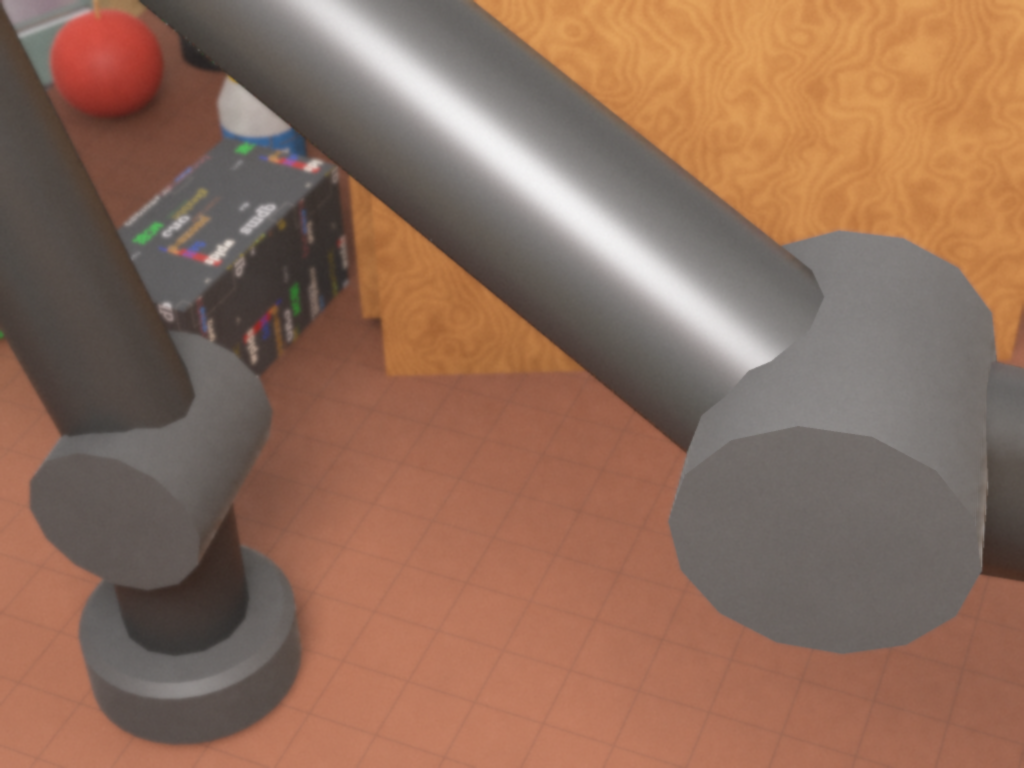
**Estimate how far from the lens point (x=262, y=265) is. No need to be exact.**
80 centimeters.

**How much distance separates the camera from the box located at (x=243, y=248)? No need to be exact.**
79 centimeters.

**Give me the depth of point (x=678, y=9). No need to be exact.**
71 centimeters.

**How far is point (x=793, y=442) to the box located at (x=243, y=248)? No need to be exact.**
49 centimeters.

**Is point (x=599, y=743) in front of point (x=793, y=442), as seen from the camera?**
No.

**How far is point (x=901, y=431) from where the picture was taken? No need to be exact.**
34 centimeters.

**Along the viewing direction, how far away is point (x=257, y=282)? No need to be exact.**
80 centimeters.

